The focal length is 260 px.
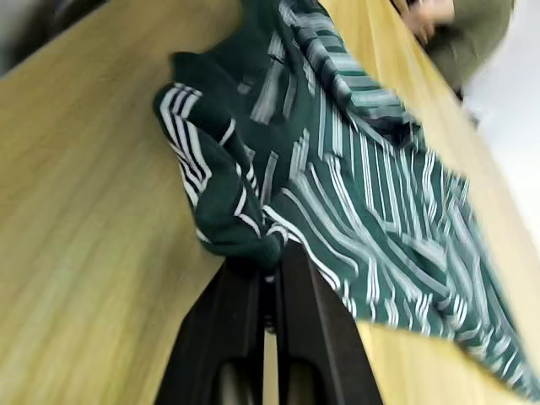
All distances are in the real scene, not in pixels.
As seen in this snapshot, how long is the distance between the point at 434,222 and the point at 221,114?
0.255 metres

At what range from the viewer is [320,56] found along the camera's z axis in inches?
8.71

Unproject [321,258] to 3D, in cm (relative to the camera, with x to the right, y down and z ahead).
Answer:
(2.8, 2.3, 14.2)

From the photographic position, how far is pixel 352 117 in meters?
0.237

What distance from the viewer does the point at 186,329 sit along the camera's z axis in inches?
2.40

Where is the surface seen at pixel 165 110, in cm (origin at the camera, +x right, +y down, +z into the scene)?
(-4.4, -4.5, 10.7)

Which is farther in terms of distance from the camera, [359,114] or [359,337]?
[359,114]

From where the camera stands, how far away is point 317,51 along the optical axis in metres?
0.220

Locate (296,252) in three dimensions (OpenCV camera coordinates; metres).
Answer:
(0.008, 0.011, 0.080)

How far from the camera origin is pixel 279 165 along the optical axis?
0.148 m

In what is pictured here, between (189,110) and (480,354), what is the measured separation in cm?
30.6

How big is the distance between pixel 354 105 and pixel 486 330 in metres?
0.243

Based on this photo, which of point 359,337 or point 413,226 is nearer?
point 359,337

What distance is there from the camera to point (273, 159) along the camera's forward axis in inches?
5.77

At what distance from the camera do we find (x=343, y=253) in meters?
0.159

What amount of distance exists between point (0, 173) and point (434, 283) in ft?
0.885

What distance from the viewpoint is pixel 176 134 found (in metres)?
0.104

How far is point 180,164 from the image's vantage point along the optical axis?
0.107 meters

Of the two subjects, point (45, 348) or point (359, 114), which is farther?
point (359, 114)

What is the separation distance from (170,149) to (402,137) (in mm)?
267
